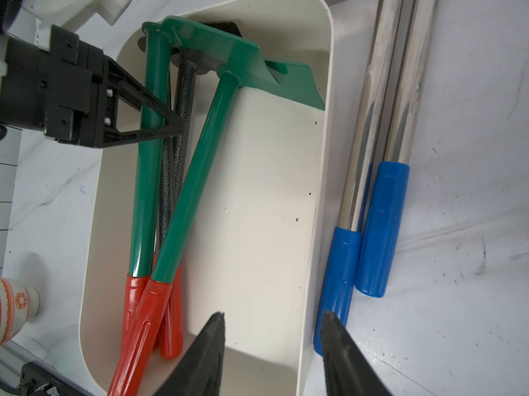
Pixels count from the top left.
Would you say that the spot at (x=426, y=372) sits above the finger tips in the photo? No.
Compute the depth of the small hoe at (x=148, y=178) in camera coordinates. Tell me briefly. The camera is 24.1 cm from the small hoe at (x=148, y=178).
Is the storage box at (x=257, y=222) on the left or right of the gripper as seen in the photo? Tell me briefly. Left!
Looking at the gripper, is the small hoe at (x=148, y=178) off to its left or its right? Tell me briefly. Easy: left.
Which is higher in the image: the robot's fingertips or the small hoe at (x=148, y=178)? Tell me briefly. The small hoe at (x=148, y=178) is higher in the image.
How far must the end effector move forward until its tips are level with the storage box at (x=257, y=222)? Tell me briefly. Still 15.6 cm.
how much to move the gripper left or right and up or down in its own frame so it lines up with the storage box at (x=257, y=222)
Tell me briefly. It's 2.2 cm left and 5.1 cm down.
